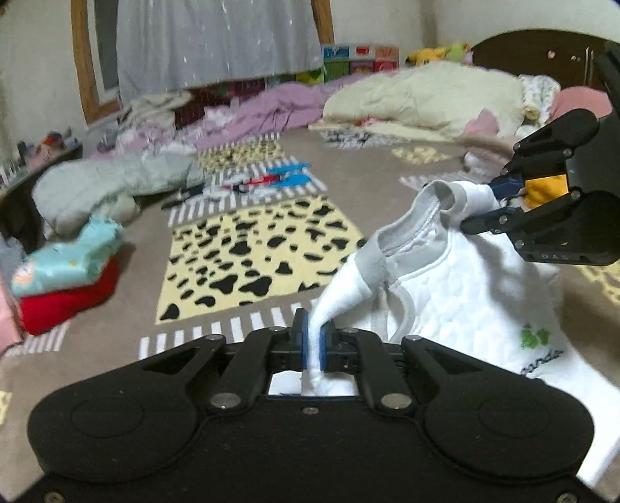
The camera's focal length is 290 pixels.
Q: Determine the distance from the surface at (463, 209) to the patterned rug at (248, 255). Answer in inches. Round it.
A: 12 inches
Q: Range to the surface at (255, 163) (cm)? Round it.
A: 79 centimetres
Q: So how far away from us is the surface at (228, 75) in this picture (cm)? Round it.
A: 127 centimetres
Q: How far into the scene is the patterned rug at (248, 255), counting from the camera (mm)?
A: 407 millimetres
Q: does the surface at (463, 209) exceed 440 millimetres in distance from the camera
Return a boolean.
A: false
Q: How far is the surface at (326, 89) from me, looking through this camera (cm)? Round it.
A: 126 centimetres
